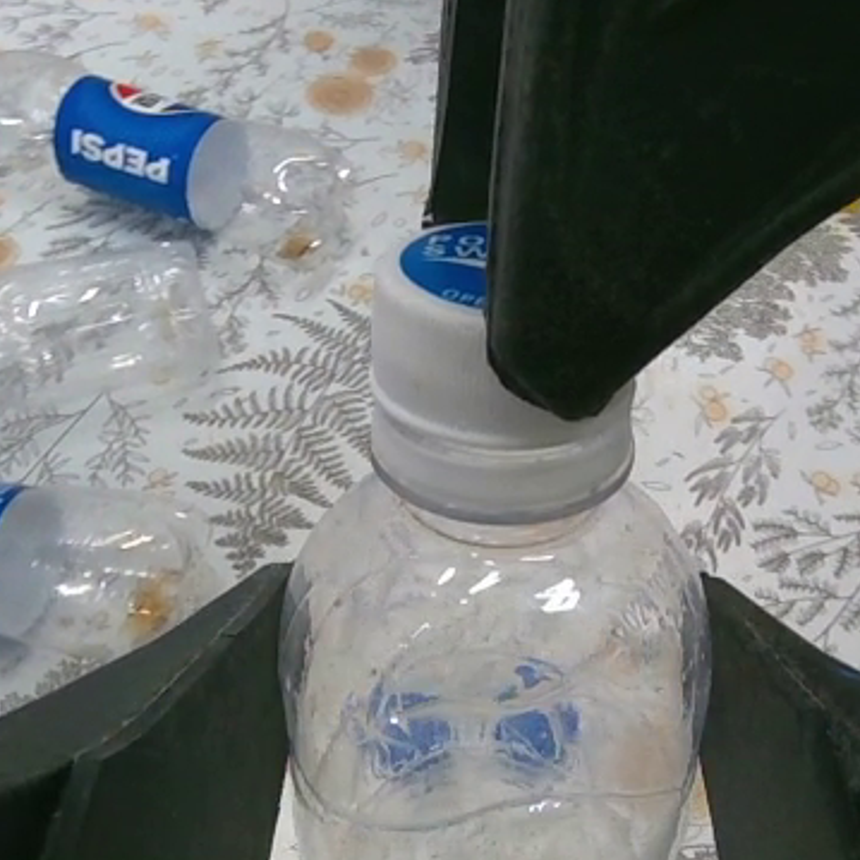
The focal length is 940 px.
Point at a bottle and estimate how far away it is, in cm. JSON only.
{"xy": [494, 638], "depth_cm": 10.8}
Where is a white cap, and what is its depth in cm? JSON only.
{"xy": [463, 449], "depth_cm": 9.6}
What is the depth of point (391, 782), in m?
0.12
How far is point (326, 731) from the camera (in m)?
0.12
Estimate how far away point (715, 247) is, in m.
0.08
